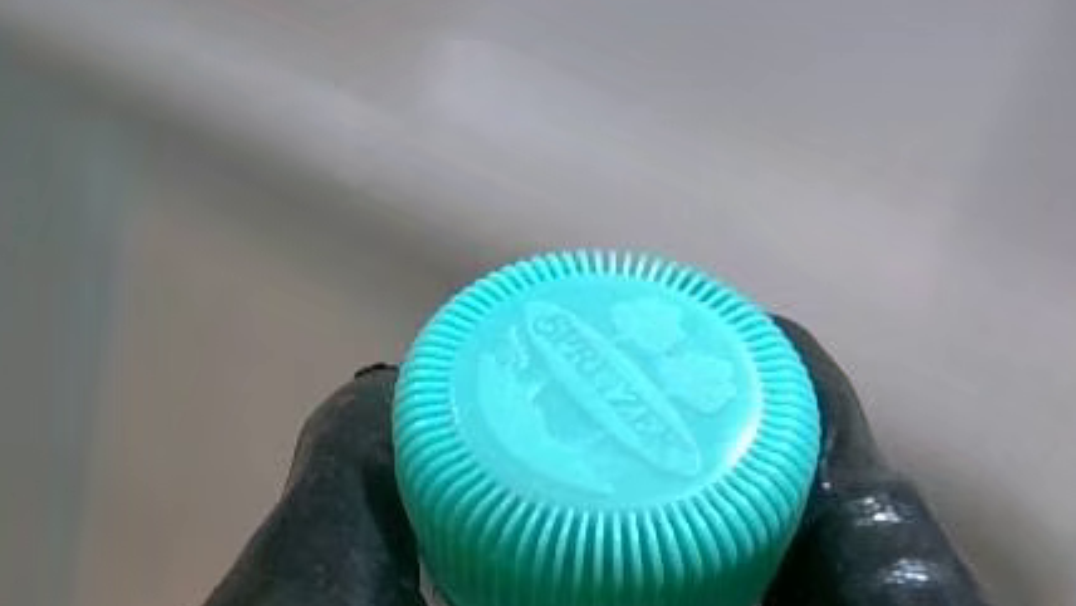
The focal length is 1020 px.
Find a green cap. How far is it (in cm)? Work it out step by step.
Location: (609, 416)
Edge pixels: (396, 397), (792, 529)
Apparent size = √((792 − 396)² + (529 − 397)²) = 417 px
Real size ≈ 3.1 cm
Depth = focal length × real size / apparent size = 1020 × 3.1 / 417 = 7.6 cm
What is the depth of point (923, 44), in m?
0.178
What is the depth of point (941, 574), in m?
0.067
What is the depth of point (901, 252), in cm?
18.2
